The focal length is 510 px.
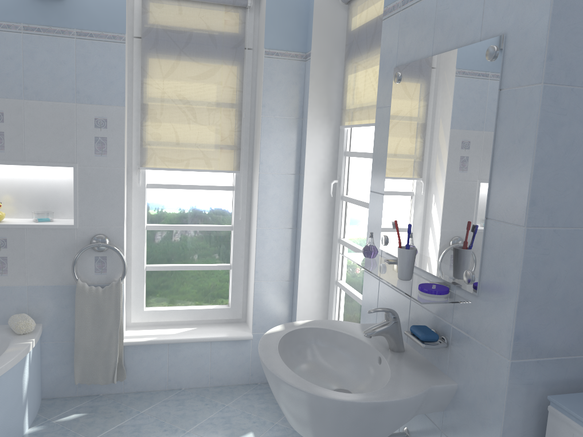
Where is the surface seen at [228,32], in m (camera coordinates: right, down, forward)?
(-0.38, -1.11, 3.03)

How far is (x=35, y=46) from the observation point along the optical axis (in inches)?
104

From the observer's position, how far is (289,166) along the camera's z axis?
121 inches

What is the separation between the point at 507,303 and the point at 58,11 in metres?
2.56

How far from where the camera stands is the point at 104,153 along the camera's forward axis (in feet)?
9.15

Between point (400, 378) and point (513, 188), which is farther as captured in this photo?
point (400, 378)

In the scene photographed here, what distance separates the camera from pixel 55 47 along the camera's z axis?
2.65m

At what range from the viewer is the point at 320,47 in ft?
9.55

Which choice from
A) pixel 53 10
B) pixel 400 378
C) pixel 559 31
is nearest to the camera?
pixel 559 31

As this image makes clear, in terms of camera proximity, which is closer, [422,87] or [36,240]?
[422,87]

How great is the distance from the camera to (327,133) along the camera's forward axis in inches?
118

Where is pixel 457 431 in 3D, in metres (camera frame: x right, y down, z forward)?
(0.48, 0.61, 1.46)

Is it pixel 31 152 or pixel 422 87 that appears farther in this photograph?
pixel 31 152

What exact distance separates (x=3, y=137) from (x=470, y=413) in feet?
8.35

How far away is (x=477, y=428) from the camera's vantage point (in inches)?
54.0

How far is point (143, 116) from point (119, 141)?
10.1 inches

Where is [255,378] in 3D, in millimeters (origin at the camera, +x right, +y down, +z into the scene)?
(-228, 1015, 3215)

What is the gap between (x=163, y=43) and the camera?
2.94m

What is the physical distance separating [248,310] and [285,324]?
144 centimetres

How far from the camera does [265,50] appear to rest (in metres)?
2.93

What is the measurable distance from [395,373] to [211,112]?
2065 millimetres

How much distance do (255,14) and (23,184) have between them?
1.68 metres

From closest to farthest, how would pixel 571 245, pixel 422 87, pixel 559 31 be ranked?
1. pixel 559 31
2. pixel 571 245
3. pixel 422 87
